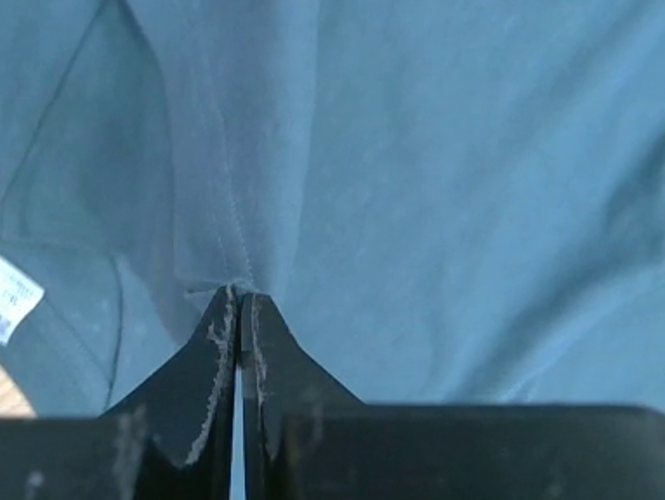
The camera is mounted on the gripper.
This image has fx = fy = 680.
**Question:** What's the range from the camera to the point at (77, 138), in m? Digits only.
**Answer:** 0.252

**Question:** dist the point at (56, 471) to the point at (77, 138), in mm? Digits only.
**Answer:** 242

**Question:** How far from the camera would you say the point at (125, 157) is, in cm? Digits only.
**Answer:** 25.9

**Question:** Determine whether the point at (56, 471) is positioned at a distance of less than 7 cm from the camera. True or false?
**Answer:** true

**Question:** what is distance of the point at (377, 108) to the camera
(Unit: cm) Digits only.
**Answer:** 28.3

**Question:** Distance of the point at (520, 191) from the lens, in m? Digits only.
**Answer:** 0.309

